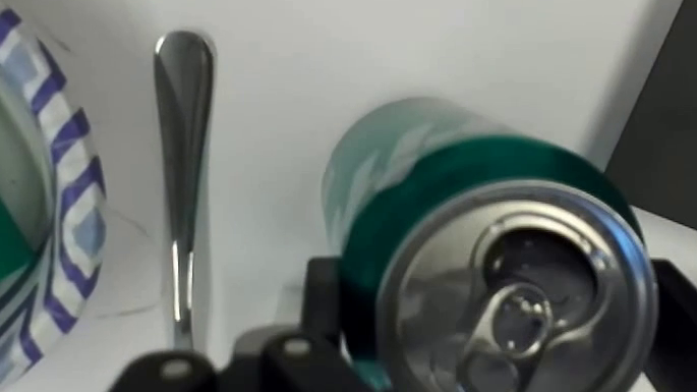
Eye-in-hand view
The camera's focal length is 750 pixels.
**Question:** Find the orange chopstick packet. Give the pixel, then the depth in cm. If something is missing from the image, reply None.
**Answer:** None

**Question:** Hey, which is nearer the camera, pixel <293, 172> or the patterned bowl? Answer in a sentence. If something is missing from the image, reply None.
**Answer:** Of pixel <293, 172> and the patterned bowl, the camera is closer to the patterned bowl.

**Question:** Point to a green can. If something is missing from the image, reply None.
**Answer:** <484, 279>

